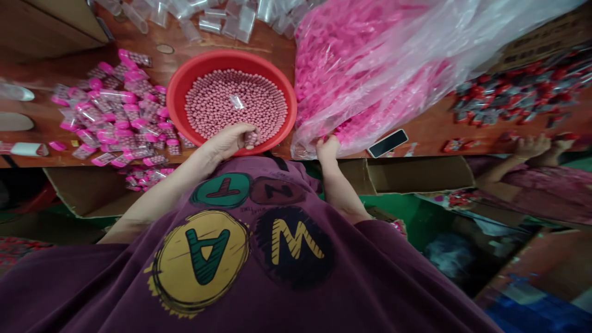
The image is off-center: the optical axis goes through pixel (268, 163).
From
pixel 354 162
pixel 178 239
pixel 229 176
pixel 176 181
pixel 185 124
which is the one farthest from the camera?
pixel 354 162

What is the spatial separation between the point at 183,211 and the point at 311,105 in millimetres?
461

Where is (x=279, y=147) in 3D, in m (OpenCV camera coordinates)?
(0.042, -0.084, 0.561)

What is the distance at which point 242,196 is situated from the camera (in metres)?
0.20

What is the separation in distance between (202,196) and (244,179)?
0.214 feet

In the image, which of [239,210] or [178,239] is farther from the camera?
[239,210]

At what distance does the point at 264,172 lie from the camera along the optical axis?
10.80 inches

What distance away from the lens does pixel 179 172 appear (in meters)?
0.28

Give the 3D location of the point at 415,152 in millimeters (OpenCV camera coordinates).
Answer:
(681, -68, 677)

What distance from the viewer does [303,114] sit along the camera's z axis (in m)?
0.47

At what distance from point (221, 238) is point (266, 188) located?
0.12 metres

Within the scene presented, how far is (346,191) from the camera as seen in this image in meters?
0.37

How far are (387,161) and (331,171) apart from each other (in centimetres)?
85.3

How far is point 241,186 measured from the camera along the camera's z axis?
0.700 ft

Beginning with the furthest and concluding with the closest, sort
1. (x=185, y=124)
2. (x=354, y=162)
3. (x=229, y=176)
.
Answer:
(x=354, y=162), (x=185, y=124), (x=229, y=176)

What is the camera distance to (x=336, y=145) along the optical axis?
462mm

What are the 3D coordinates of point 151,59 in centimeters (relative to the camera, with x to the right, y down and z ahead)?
(-31.8, -37.8, 39.6)

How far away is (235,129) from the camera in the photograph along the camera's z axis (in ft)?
0.94

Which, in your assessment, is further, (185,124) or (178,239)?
(185,124)

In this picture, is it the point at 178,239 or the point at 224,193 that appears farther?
the point at 224,193

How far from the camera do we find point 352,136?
53.0 cm

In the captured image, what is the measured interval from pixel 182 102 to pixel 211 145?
0.768 feet

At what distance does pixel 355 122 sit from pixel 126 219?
0.65m
